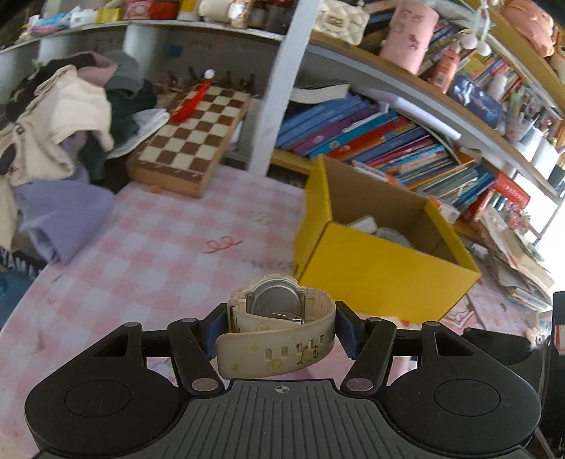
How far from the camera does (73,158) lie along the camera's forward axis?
0.29m

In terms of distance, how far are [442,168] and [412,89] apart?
222mm

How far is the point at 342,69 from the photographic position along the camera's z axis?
0.62 m

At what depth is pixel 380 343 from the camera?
8.1cm

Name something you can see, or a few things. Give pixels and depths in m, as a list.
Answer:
- cream wristwatch (279, 330): 0.099 m
- open yellow box (381, 272): 0.286 m
- pink checked counter (159, 254): 0.309 m

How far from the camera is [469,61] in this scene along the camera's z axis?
404 millimetres

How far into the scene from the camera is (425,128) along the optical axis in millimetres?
538

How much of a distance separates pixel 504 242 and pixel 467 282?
1.405 ft

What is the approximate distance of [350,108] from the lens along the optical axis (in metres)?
0.54

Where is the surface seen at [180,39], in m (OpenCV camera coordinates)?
(-0.320, -0.637, 0.589)

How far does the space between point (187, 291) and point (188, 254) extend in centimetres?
5.9

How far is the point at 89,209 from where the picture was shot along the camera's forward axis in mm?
263

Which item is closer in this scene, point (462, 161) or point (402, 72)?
point (402, 72)

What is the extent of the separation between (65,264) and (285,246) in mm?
314

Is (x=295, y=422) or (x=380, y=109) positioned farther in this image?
(x=380, y=109)

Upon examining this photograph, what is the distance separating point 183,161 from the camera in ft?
1.30

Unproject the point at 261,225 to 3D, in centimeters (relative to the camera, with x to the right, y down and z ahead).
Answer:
(-3.5, -2.9, 42.0)
